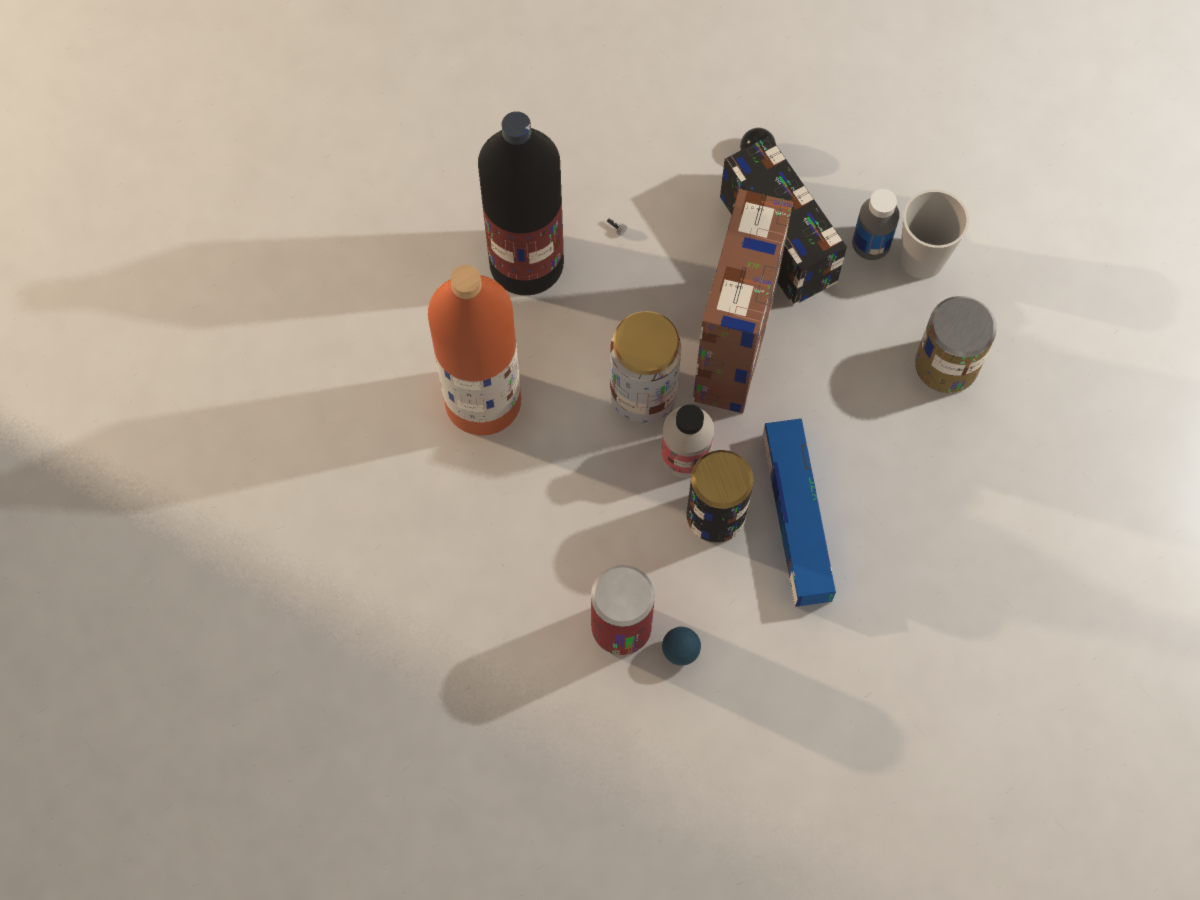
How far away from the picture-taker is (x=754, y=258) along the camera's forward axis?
2010 millimetres

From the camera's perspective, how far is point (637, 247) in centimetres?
225.6

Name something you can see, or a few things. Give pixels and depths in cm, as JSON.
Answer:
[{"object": "box", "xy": [807, 225], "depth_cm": 216.2}]

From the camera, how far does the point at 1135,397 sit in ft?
7.174

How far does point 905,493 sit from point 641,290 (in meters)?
0.388

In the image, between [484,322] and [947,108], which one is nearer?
[484,322]

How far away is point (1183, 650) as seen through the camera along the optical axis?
207.8 cm

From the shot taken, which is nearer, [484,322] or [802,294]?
[484,322]

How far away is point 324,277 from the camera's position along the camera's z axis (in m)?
2.241

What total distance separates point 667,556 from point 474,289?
0.409 metres

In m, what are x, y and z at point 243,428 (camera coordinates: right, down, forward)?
(-0.405, -0.024, 2.171)

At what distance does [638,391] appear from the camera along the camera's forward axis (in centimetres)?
208.6

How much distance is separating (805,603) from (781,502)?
0.114 meters

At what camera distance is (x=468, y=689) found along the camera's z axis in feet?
6.763

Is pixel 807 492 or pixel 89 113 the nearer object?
pixel 807 492

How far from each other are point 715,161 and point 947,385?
397mm

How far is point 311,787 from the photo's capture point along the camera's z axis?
202.3 centimetres

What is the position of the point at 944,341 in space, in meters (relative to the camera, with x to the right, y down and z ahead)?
(0.377, -0.119, 2.091)
